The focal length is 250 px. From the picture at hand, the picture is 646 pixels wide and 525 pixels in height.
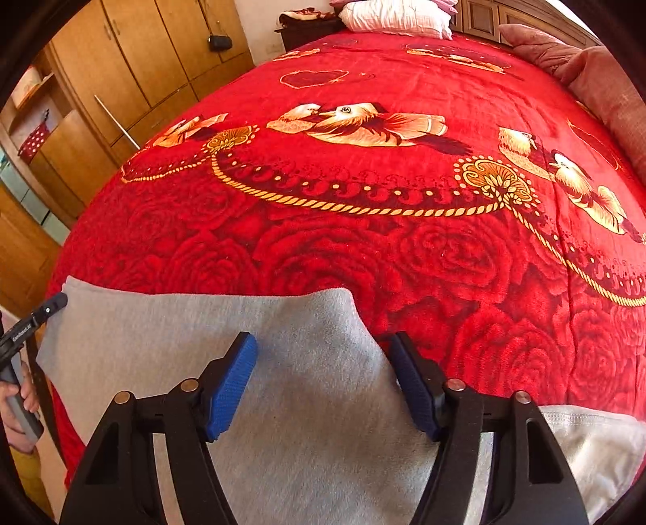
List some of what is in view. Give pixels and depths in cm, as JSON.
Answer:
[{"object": "pants", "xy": [202, 331], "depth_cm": 12.1}]

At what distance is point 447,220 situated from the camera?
0.488ft

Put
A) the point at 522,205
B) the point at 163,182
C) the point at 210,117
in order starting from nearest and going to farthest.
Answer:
the point at 522,205, the point at 163,182, the point at 210,117

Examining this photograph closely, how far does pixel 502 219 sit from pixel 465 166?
6.3 centimetres

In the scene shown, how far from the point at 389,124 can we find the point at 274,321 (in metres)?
0.226

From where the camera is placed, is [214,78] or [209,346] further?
[214,78]

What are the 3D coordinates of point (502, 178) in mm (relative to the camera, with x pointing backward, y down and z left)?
(-161, -79, -152)

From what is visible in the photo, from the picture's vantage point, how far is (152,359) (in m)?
0.121

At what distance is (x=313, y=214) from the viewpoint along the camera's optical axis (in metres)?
0.166

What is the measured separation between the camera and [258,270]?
149 millimetres

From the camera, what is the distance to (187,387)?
0.068 meters

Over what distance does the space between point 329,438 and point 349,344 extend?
44mm

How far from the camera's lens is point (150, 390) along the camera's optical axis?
4.37 inches

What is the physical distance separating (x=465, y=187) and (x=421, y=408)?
0.163 meters

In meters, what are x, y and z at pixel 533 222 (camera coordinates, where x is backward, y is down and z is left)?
(-0.136, -0.037, -0.158)

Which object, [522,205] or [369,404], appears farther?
[522,205]

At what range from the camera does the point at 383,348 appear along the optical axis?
116 mm

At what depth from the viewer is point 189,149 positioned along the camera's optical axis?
274 mm
